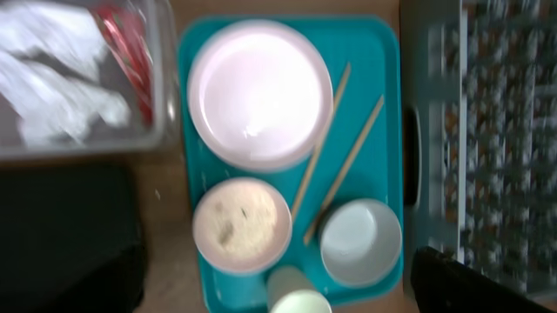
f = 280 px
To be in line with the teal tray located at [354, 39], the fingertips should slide 10.6 cm to the right.
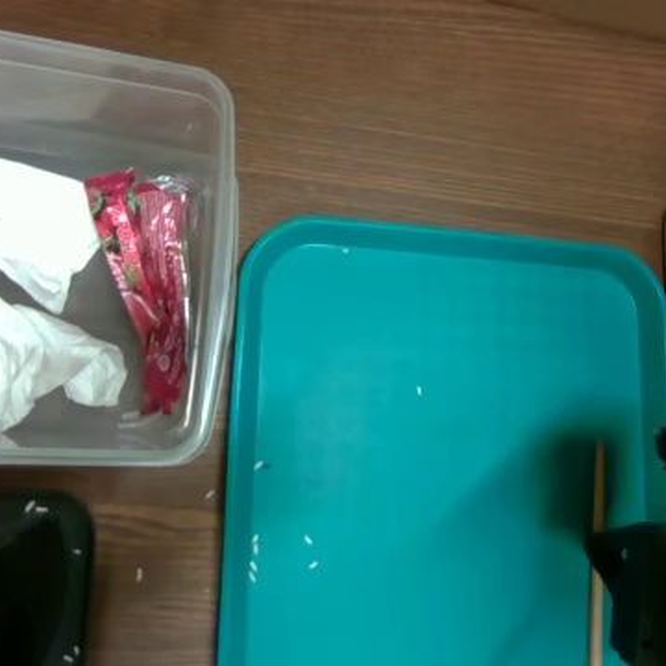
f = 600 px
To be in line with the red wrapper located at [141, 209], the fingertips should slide 12.0 cm to the left.
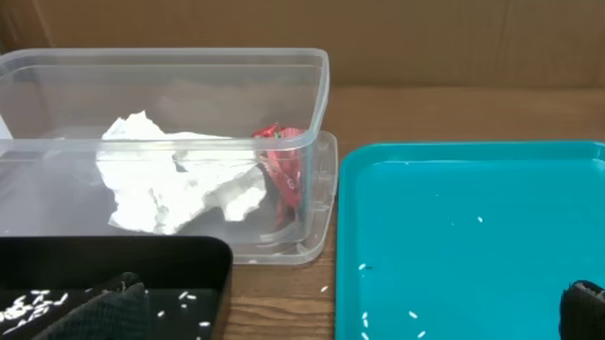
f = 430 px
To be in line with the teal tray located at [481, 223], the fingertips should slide 10.4 cm to the right.
